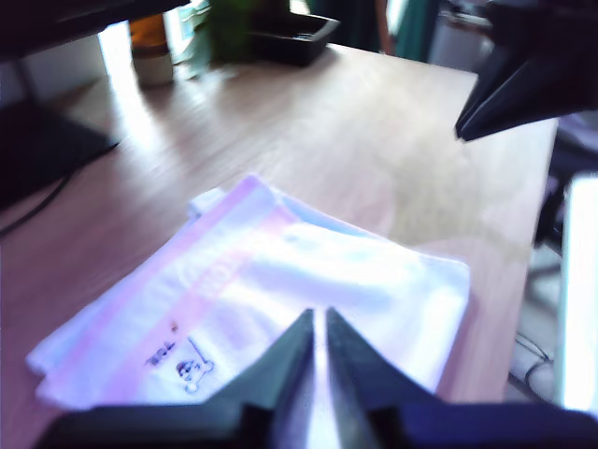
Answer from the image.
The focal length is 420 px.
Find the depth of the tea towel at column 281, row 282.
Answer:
34.3 cm
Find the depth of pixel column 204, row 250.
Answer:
35.7 cm
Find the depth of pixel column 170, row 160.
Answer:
47.2 cm
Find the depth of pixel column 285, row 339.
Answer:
10.8 cm
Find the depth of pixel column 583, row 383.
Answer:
28.1 cm
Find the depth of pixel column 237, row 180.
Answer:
44.8 cm
